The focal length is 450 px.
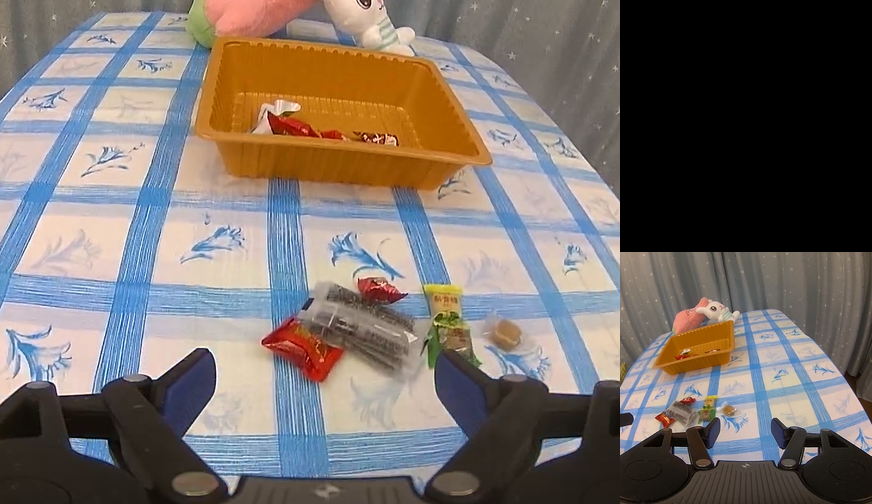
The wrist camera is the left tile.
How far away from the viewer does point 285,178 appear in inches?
16.21

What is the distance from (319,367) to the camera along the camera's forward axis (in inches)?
10.87

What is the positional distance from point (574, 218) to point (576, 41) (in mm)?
742

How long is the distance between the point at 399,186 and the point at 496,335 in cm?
18.2

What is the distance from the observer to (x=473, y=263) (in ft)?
1.233

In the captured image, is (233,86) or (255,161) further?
(233,86)

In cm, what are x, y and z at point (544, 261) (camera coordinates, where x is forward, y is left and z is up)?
(39.3, -22.9, -0.9)

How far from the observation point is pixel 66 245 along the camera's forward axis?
0.318 meters

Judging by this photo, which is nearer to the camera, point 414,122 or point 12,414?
point 12,414

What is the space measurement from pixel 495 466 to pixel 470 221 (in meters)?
0.381

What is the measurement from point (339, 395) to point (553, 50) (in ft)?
3.179

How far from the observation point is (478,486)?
58 millimetres

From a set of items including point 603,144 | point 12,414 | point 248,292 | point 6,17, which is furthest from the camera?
point 603,144

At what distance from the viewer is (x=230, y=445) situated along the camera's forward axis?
0.239m

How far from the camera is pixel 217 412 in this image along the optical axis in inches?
9.94

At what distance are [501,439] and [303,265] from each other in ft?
0.914

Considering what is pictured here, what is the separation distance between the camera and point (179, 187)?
1.265 feet

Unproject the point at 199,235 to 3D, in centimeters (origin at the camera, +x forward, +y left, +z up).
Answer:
(35.1, 8.9, 1.3)

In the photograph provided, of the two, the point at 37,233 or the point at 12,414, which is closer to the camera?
the point at 12,414

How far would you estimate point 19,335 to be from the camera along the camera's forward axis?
257mm

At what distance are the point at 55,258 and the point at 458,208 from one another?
371 millimetres

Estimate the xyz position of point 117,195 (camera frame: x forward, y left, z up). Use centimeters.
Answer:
(36.6, 17.0, 4.9)

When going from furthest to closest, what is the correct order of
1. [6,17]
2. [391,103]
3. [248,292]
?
[6,17] > [391,103] > [248,292]
